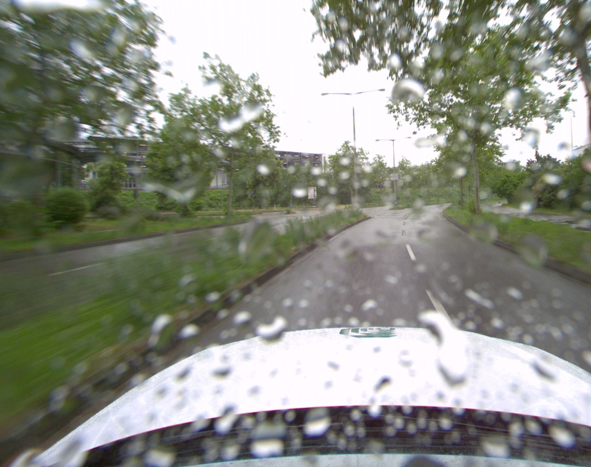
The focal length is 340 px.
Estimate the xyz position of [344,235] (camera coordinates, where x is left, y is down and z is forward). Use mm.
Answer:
(-2233, 92, 14874)

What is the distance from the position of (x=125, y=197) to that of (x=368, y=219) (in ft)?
230

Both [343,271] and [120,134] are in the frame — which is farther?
[120,134]

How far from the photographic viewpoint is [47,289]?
471cm

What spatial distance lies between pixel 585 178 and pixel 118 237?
83.3 feet

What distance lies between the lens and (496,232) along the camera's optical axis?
38.7ft

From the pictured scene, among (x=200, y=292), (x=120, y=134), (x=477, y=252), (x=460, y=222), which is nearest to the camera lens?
(x=200, y=292)

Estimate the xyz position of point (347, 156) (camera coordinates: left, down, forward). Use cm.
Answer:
(-940, -1344, 5863)

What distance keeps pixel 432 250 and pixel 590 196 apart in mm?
15719

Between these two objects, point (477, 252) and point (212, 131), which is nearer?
point (477, 252)

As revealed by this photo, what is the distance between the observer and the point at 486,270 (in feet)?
22.8

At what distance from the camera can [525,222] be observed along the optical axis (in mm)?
13945

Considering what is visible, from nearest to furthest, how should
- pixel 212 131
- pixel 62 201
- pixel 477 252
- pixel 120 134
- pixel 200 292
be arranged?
pixel 200 292
pixel 477 252
pixel 120 134
pixel 62 201
pixel 212 131

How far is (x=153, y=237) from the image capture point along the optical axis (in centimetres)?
1656

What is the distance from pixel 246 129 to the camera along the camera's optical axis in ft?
87.0

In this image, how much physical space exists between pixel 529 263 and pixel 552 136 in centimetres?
1710

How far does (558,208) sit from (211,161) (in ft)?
94.0

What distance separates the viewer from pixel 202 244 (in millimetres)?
7064

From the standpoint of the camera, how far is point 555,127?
18167 mm

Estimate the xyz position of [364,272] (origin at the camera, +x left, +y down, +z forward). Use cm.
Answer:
(-151, 81, 723)

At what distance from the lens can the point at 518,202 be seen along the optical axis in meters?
40.0

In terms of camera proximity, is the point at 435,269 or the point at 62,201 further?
the point at 62,201

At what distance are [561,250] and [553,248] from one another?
3.62ft
